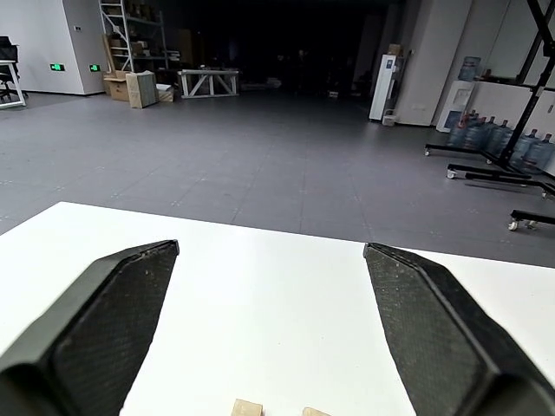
Query: Give me the range from the camera to the surface at 262,328. Use cm. Roughly is fine.
Result: 31 cm
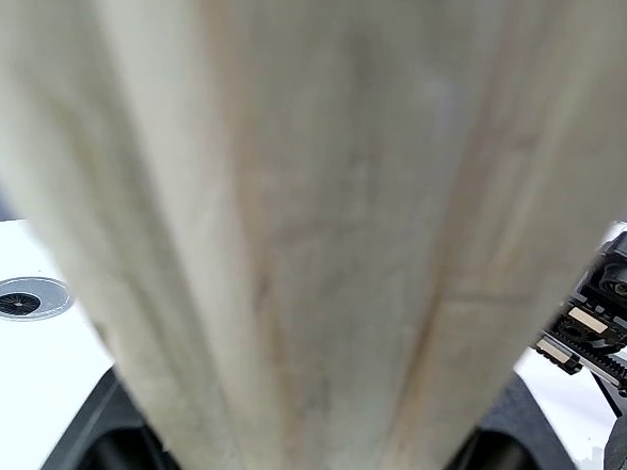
Query: Give me the range from the camera to the surface at 436,250. Use cm. Roughly is fine.
Result: 4 cm
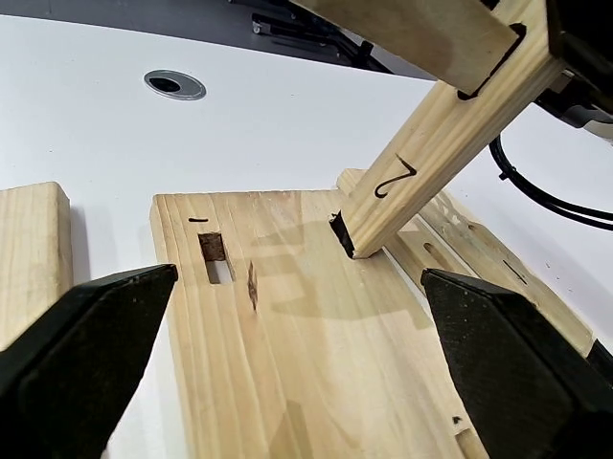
Query: Give me the range from the camera to the surface at 28,76. Use cm. Roughly is fine.
Result: 24 cm
